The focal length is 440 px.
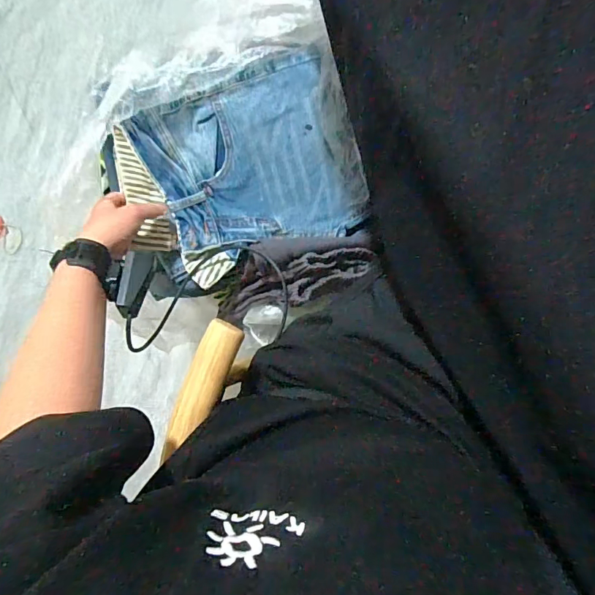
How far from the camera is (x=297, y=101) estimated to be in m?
0.57

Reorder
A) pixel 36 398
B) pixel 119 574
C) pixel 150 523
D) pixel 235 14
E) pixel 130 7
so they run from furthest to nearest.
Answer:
pixel 130 7, pixel 235 14, pixel 36 398, pixel 150 523, pixel 119 574

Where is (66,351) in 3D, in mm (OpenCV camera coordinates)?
(-210, 49, 402)

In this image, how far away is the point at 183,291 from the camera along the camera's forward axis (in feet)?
1.97

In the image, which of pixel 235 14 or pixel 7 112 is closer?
pixel 235 14

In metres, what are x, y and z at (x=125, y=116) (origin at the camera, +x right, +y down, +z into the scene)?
(-0.218, -0.229, 0.559)

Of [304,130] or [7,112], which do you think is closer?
[304,130]

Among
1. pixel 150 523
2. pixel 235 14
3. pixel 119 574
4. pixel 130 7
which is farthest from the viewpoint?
pixel 130 7

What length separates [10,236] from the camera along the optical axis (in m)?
1.34

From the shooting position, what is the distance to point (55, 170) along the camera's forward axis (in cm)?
130.7

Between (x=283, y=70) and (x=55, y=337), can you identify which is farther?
(x=283, y=70)

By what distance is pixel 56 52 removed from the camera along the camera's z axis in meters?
1.25

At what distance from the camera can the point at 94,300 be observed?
45.0 centimetres

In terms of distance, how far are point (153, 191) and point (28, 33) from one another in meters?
1.11

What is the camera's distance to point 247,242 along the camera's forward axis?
0.60 m

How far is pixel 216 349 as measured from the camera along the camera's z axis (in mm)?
395

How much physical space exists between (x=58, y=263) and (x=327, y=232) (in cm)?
32.7

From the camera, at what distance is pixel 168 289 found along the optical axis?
65.6cm

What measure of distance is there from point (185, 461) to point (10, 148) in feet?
4.49

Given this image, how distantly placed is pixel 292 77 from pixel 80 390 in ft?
1.44

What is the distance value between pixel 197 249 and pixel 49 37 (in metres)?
1.12

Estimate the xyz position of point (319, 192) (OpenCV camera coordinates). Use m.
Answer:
(0.029, -0.142, 0.599)

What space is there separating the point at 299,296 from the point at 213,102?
276mm
